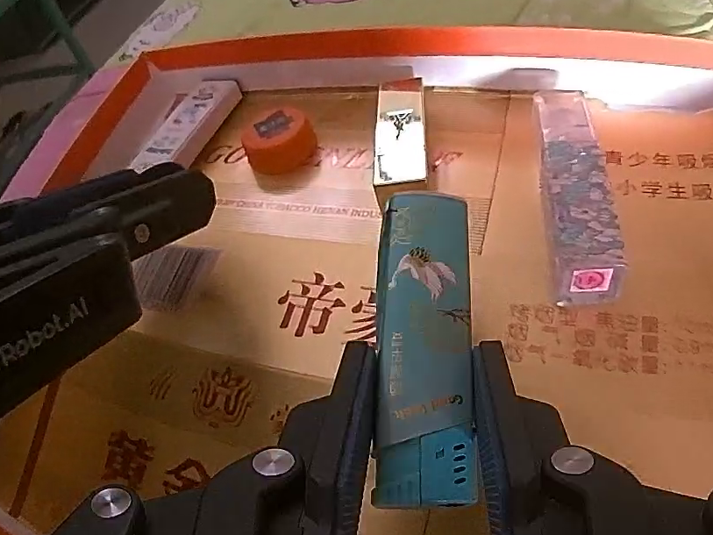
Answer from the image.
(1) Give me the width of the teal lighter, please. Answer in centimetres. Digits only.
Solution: 2.1
